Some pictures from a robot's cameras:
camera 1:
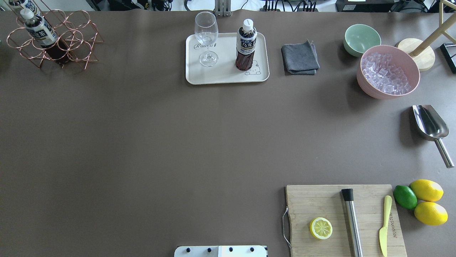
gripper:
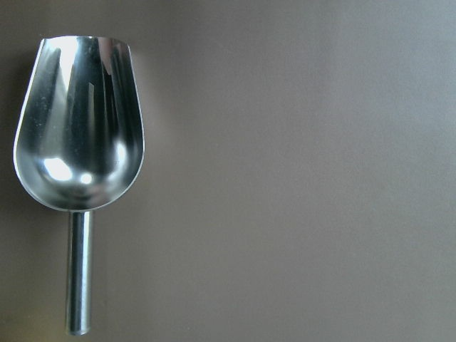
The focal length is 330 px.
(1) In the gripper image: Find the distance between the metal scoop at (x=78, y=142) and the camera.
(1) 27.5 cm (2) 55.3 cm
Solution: 1
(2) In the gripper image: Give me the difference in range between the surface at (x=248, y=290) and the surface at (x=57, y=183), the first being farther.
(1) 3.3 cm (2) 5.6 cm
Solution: 2
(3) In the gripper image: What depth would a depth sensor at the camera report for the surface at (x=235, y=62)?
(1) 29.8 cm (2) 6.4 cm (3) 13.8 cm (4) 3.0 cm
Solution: 1
